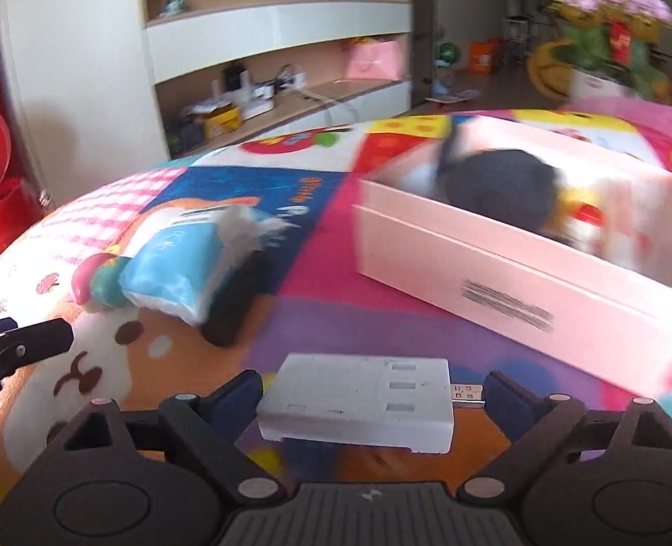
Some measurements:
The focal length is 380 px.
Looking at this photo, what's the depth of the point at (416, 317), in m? 0.215 m
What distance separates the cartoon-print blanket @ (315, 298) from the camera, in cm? 23.6 cm
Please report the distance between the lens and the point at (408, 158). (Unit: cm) 23.9 cm
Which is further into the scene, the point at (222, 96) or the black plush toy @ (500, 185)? the point at (222, 96)
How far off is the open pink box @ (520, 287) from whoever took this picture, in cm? 17.4 cm
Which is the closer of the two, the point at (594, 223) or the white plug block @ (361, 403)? the white plug block @ (361, 403)
